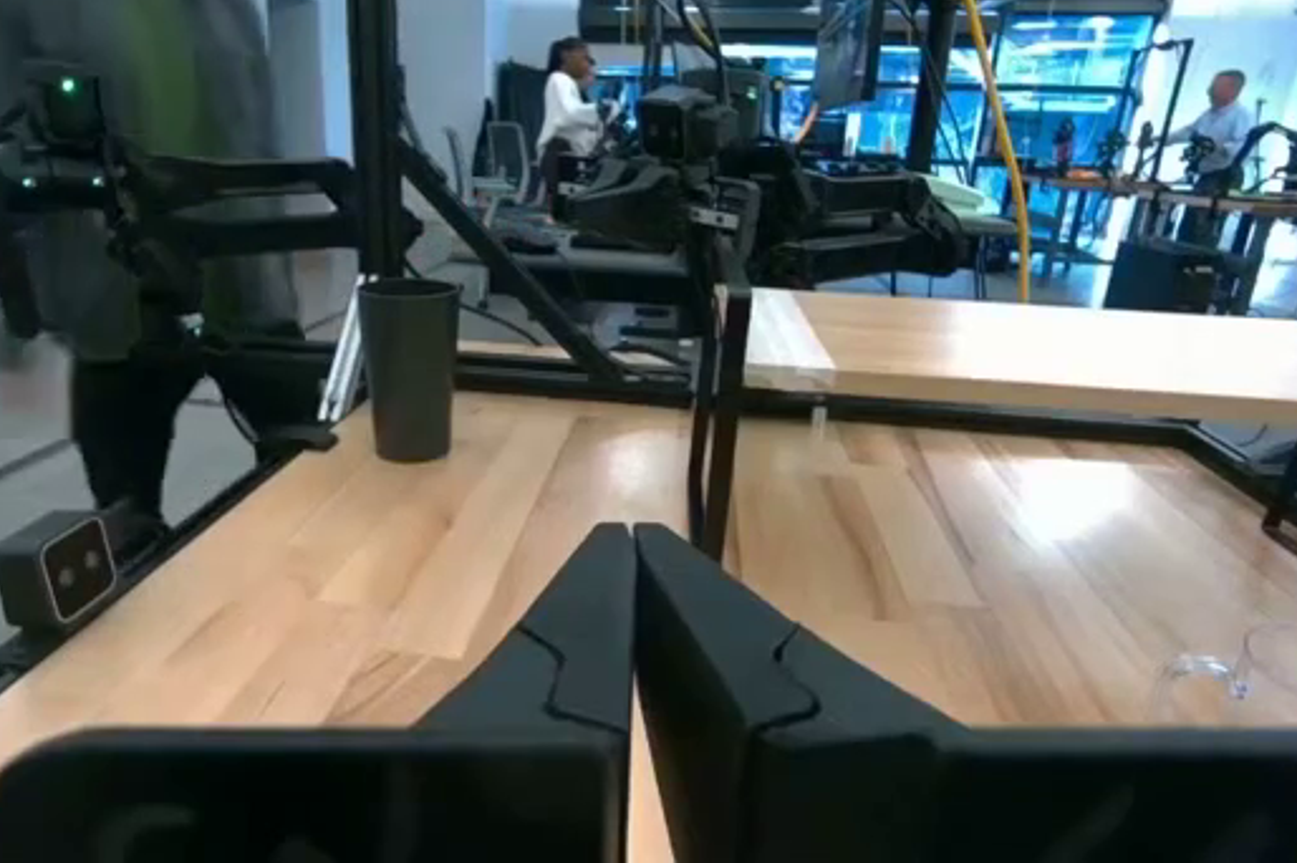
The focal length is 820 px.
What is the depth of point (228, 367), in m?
0.84
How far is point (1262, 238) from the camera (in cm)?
367.9
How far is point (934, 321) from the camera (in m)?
0.48
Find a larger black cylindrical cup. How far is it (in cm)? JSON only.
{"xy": [407, 306], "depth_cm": 58.2}
